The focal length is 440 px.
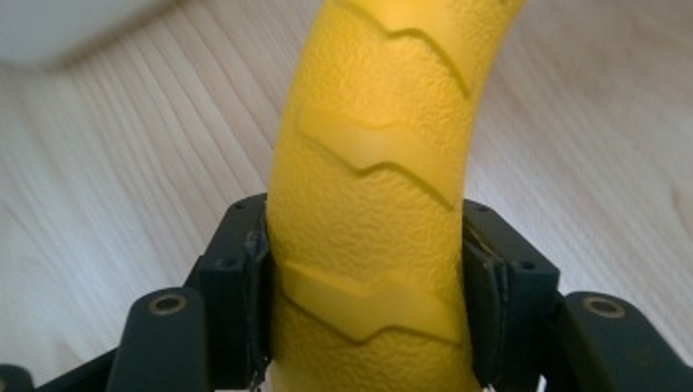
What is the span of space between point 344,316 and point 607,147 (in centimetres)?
14.6

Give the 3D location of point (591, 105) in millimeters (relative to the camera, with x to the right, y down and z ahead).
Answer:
(95, -35, 175)

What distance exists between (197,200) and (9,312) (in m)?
0.10

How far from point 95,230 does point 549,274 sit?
0.606 feet

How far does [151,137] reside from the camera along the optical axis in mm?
195

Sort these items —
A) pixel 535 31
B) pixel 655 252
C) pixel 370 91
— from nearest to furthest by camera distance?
1. pixel 370 91
2. pixel 655 252
3. pixel 535 31

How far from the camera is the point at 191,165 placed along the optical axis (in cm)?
18.9

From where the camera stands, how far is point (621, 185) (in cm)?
16.6

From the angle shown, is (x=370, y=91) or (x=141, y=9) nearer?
(x=370, y=91)

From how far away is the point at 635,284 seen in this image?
15.7 cm

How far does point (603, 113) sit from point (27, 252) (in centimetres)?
25.1

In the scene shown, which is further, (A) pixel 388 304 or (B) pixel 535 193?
(B) pixel 535 193

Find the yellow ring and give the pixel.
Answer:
(368,226)

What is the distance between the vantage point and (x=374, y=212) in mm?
67

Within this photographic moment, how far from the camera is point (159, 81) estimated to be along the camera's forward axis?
0.20 metres

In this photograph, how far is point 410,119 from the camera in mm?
68

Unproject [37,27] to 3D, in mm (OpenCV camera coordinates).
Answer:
(-134, -73, 182)

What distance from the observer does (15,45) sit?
0.18 metres
